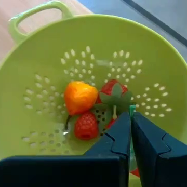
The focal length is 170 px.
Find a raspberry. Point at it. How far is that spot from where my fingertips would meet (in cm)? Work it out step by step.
Where the fingertips would meet: at (134, 121), depth ~ 10.9 cm
Raspberry: at (87, 125), depth ~ 15.3 cm
Ahead = object depth - fingertip depth = 15.3 - 10.9 = 4.4 cm
Right of the fingertips ~ -3.8 cm
Down from the fingertips ~ 1.1 cm
Distance = sqrt(ahead**2 + right**2 + down**2) = sqrt(4.4**2 + (-3.8)**2 + 1.1**2) = 5.9 cm
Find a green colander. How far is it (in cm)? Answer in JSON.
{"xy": [171, 83], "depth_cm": 15.3}
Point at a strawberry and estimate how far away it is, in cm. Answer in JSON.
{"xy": [113, 91], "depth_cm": 16.2}
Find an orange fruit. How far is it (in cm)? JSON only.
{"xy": [80, 96], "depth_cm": 15.4}
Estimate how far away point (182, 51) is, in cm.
153.8
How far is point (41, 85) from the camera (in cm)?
15.5
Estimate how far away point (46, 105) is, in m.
0.158
